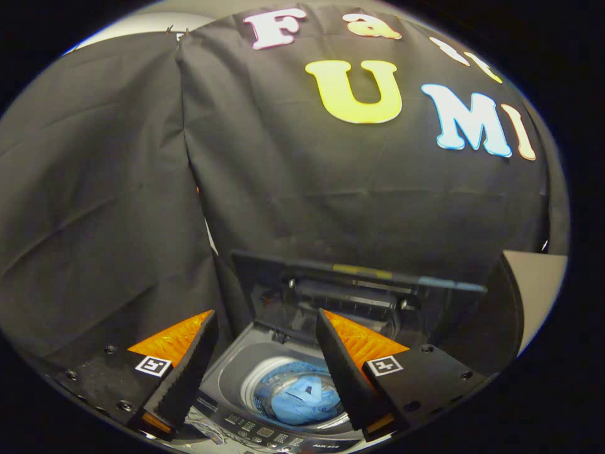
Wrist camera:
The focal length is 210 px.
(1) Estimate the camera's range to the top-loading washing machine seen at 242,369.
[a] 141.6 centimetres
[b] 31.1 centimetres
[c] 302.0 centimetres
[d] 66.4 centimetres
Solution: b
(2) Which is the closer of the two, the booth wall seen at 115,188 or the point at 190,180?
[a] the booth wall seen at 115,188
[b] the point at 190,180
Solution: a
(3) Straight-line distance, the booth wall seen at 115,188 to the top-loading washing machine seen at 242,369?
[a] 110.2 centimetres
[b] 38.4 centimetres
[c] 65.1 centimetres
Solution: c
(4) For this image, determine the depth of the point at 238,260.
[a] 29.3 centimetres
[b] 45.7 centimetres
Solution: a
